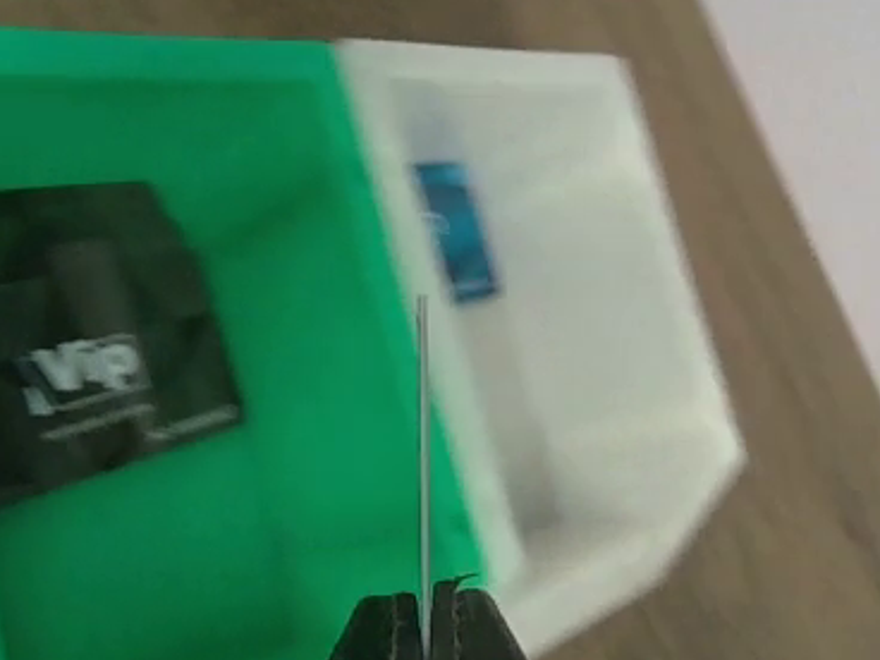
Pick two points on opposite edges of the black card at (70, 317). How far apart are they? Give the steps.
Real span ≈ 7.7 cm
Opposite edges: (35, 189), (112, 466)
Apparent span = √((112 - 35)² + (466 - 189)²) = 288 px
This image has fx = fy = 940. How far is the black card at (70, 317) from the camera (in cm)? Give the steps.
Distance from the camera = focal length · real span / apparent span = 940 · 7.7 / 288 = 25.1 cm
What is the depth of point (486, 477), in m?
0.231
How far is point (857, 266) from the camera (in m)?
0.531
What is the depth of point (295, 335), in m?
0.255
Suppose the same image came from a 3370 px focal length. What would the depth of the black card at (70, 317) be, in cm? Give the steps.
Distance from the camera = focal length · real span / apparent span = 3370 · 7.7 / 288 = 90.1 cm
